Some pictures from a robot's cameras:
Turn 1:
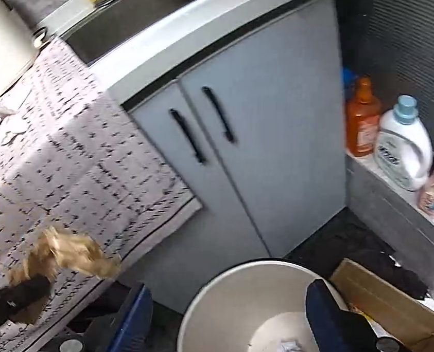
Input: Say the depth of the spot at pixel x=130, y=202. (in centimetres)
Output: 50.6 cm.
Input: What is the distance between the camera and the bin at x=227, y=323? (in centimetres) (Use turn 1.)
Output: 49.9 cm.
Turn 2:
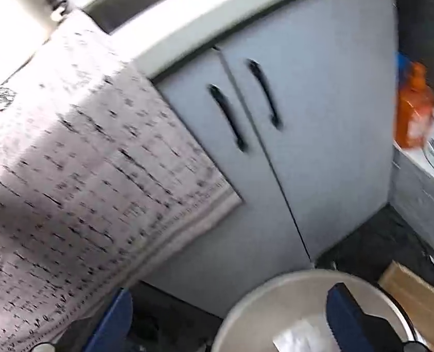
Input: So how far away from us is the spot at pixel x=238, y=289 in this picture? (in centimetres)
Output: 82.4 cm.
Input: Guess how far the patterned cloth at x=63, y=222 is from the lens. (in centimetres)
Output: 38.5 cm.
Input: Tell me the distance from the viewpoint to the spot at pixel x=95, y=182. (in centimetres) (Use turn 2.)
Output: 37.4 cm.
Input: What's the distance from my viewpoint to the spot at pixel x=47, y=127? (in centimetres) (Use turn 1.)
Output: 38.7 cm.
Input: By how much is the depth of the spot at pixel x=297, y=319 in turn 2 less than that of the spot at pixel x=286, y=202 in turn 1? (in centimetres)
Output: 36.2 cm.
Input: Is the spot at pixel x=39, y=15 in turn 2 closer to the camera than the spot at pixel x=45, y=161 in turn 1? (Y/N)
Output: N.
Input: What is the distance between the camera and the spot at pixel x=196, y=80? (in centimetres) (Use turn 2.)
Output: 37.8 cm.
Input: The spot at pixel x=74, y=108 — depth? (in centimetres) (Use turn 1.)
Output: 38.3 cm.
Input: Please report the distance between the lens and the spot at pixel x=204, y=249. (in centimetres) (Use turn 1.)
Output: 74.4 cm.
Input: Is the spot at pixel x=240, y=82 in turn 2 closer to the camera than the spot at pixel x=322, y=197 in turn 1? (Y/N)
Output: Y.
